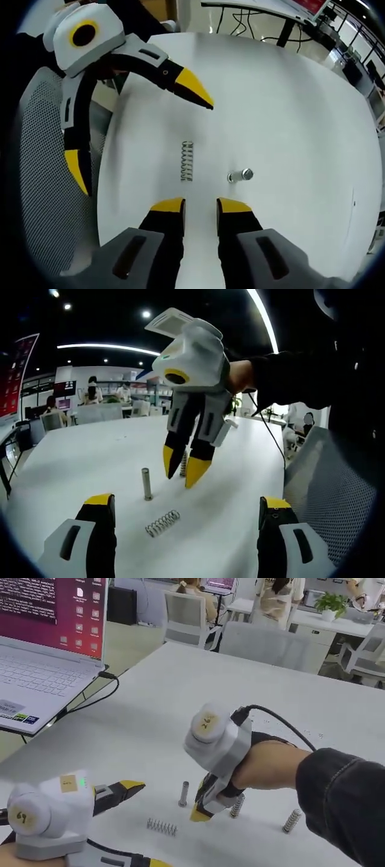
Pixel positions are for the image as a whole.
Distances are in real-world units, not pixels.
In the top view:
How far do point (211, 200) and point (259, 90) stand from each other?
0.209 metres

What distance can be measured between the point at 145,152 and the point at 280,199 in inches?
8.38

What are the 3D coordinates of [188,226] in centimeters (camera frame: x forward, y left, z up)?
(15.5, 0.7, -10.8)

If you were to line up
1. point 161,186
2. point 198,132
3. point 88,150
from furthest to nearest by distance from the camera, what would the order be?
point 198,132 > point 161,186 > point 88,150

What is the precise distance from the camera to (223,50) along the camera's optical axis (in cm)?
25.9

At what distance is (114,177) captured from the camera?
0.178m

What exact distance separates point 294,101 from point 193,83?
23.0 centimetres

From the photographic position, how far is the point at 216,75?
23.1 centimetres

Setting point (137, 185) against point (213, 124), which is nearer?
point (137, 185)

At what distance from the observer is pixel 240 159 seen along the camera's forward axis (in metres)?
0.181

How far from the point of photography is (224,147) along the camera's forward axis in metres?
0.187

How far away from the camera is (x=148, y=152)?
18.8cm

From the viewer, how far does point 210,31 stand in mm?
1520

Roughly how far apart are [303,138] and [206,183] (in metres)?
0.194

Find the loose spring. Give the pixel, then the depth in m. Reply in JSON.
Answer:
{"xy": [186, 161], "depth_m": 0.182}

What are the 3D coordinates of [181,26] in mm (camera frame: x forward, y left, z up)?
(1514, 198, 1820)

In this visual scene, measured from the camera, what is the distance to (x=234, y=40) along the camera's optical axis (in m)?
0.277

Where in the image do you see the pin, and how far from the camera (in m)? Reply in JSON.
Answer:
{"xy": [238, 175], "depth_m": 0.132}

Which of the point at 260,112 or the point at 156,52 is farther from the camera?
the point at 260,112
